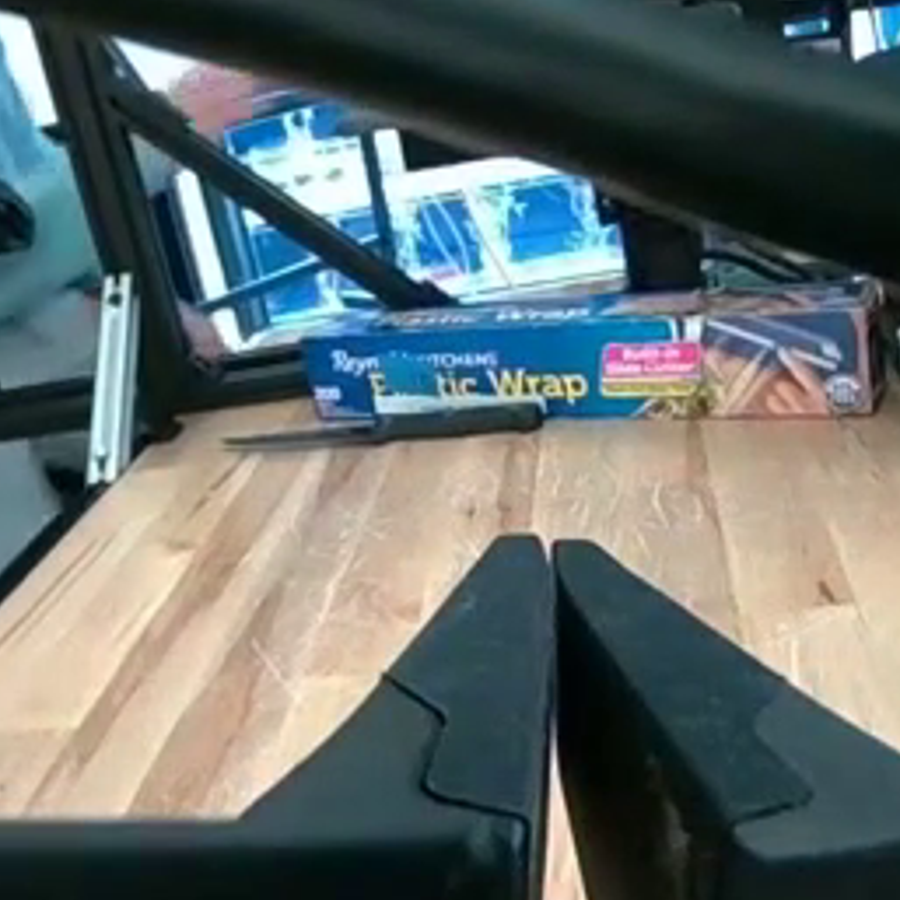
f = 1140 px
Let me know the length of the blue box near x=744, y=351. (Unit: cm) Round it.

Approx. 34 cm

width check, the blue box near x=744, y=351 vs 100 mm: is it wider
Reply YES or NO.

NO

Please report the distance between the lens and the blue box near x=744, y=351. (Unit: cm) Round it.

Approx. 60 cm

